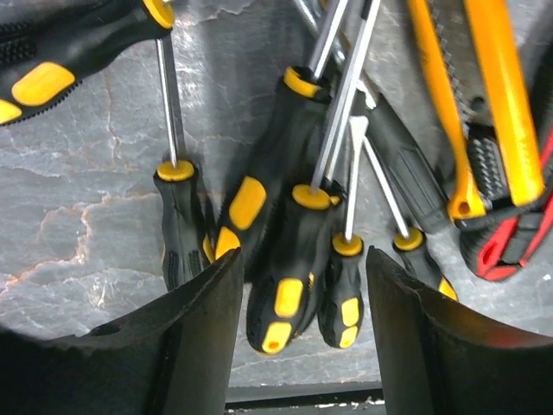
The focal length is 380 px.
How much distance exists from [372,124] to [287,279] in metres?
0.070

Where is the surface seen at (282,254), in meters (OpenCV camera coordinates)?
(0.003, 0.019, 0.151)

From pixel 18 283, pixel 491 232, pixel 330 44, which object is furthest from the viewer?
pixel 18 283

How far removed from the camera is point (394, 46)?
0.448 ft

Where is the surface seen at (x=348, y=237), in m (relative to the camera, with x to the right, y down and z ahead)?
(0.035, 0.014, 0.176)

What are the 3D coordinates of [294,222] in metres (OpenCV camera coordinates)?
(0.007, 0.006, 0.144)

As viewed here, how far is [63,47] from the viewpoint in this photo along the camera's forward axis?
114 millimetres

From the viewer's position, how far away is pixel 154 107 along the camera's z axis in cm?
15.0

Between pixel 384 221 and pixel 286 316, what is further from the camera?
pixel 384 221

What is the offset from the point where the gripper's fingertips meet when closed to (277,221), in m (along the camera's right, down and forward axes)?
(-0.011, -0.013, 0.001)

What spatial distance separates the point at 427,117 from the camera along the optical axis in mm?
155

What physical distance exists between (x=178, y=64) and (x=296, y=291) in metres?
0.098

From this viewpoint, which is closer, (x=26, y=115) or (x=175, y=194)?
(x=26, y=115)

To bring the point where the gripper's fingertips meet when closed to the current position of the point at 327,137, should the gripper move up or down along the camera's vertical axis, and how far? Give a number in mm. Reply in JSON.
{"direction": "up", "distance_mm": 44}

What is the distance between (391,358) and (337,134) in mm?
76

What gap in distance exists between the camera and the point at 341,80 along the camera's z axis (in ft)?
0.413

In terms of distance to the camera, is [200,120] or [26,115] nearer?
[26,115]

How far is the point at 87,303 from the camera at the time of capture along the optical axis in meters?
0.220

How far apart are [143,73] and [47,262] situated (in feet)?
0.384

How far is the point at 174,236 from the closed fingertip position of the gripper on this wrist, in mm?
59

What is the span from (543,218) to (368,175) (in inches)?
3.44

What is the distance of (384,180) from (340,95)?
0.181ft

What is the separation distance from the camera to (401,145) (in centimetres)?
15.0

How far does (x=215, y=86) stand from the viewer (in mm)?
145

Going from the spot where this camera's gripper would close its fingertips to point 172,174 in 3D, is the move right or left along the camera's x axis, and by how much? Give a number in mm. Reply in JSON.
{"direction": "left", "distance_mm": 53}

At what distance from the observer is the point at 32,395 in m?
0.039

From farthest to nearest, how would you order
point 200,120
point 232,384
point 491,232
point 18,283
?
1. point 232,384
2. point 18,283
3. point 491,232
4. point 200,120
